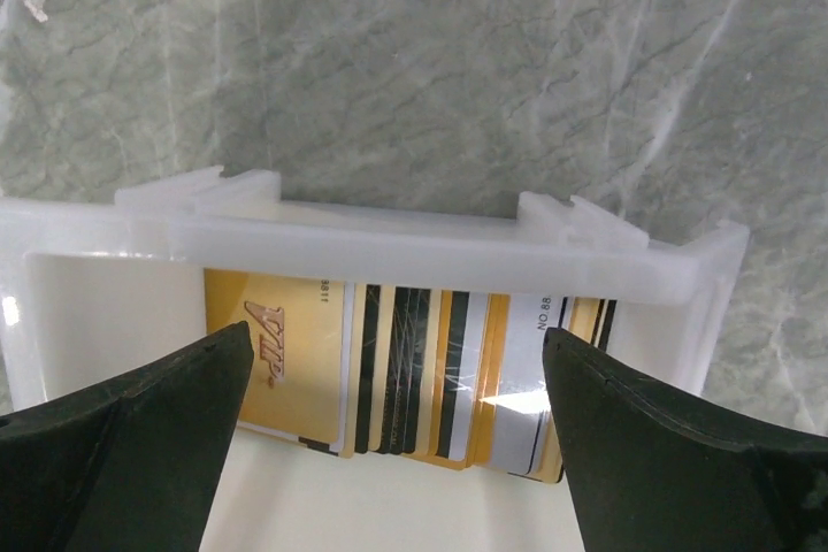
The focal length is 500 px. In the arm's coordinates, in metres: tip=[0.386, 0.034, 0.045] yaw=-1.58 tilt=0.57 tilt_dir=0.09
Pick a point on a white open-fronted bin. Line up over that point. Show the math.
White open-fronted bin: at (64, 252)
Going straight down, the gripper lands at: (397, 324)
Gap right in the image ≈ -0.061 m
Gap up in the image ≈ 0.036 m
Image right, in the arm's axes = (cos(yaw), sin(yaw)) = (cos(-1.58), sin(-1.58)) = (-0.009, -1.000)
Image up, in the arm's axes = (-sin(yaw), cos(yaw)) = (1.000, -0.009)
Move = gap right × image right + gap up × image up = -0.061 × (-0.009, -1.000) + 0.036 × (1.000, -0.009) = (0.037, 0.061) m
Goal = tip + move = (0.386, 0.034) + (0.037, 0.061) = (0.423, 0.095) m
Length of the move = √(0.037² + 0.061²) = 0.071 m
Lined up before moving (within 0.02 m)? 0.071 ≥ 0.02, so no
